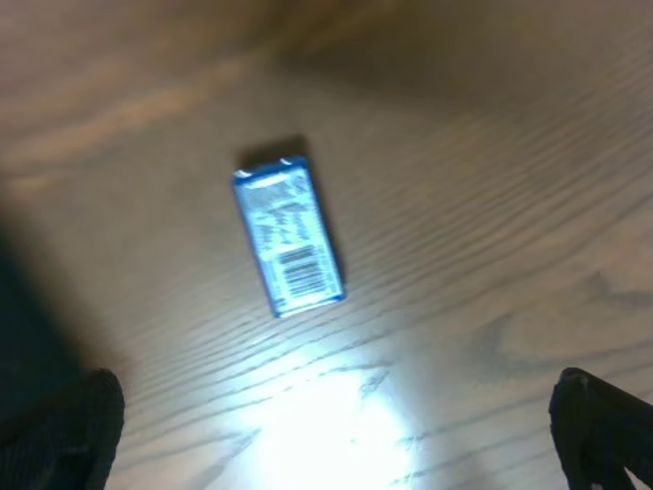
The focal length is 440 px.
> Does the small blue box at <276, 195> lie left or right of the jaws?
The small blue box at <276, 195>? left.
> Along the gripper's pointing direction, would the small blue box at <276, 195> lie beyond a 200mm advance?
No.
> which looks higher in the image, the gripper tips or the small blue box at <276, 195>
In the image, the small blue box at <276, 195> appears higher than the gripper tips.
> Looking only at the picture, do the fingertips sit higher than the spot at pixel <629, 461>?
Yes.
